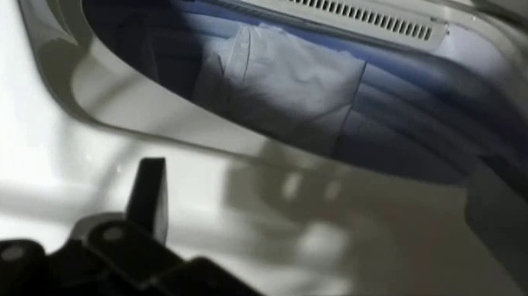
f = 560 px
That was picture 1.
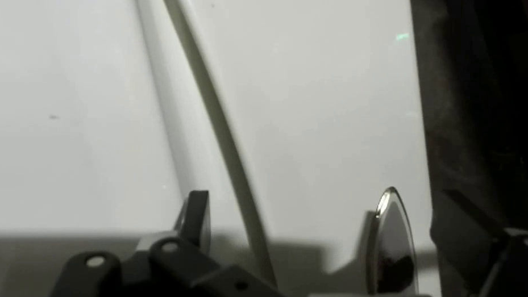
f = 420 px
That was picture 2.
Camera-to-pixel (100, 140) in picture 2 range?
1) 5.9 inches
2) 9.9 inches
1
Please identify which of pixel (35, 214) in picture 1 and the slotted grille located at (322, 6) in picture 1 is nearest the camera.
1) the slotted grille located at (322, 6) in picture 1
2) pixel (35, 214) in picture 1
2
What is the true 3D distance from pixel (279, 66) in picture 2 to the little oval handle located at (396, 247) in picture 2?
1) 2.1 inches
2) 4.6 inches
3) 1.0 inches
2
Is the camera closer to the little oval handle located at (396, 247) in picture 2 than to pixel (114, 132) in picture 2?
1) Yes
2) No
2
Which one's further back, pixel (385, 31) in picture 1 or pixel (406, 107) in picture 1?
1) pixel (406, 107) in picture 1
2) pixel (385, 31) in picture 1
1
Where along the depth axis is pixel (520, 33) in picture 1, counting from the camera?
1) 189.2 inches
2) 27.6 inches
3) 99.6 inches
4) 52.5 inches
2
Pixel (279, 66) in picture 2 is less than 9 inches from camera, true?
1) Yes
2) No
1
